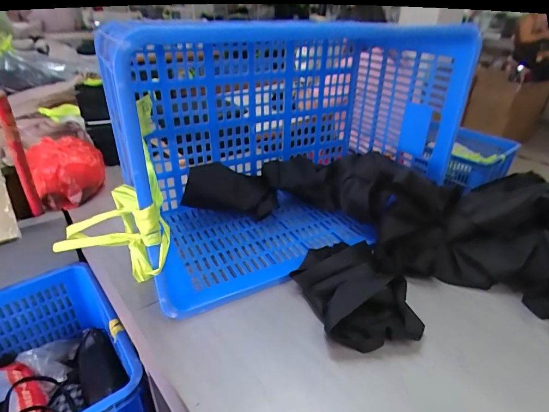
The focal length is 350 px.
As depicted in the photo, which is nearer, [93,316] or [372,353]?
[372,353]

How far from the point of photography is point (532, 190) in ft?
1.94

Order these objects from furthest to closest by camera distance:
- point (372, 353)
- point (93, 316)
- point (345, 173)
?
point (93, 316) → point (345, 173) → point (372, 353)

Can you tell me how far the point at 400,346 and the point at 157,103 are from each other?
0.60 metres

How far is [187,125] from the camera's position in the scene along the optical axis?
0.72 metres

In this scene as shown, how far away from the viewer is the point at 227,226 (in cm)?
75.6

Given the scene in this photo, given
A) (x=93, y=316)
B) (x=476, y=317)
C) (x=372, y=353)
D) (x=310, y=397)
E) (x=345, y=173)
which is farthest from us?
(x=93, y=316)

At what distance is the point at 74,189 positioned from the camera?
0.80 meters

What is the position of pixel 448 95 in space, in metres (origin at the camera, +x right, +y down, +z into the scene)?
(0.329, -0.208, 0.655)

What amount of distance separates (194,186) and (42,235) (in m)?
0.35

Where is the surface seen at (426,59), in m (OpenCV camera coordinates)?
(0.307, -0.295, 0.699)

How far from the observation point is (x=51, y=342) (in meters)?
0.87

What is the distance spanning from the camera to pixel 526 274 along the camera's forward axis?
60.5 cm

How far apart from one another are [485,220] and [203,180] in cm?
55.0

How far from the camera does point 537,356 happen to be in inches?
20.03

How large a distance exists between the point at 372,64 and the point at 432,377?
653 millimetres

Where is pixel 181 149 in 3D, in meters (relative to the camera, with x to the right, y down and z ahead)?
(-0.201, -0.121, 0.745)

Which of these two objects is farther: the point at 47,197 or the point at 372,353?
the point at 47,197

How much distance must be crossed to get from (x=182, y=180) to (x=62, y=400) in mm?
561

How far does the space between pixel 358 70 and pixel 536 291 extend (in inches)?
23.90

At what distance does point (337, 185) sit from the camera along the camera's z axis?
0.76 metres

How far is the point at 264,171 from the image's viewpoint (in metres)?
0.78

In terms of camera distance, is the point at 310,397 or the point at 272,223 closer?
the point at 310,397
